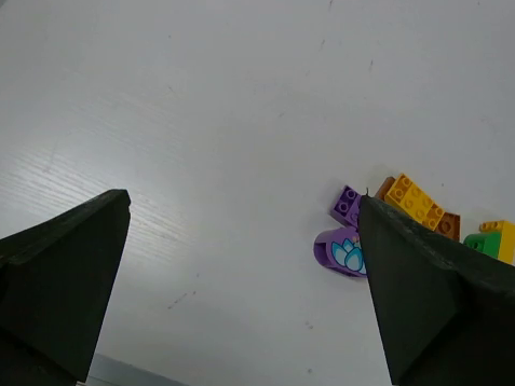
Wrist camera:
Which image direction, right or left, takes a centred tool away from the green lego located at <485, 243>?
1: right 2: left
2
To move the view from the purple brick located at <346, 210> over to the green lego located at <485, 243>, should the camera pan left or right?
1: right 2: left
1
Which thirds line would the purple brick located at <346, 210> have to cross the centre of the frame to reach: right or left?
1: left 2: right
1
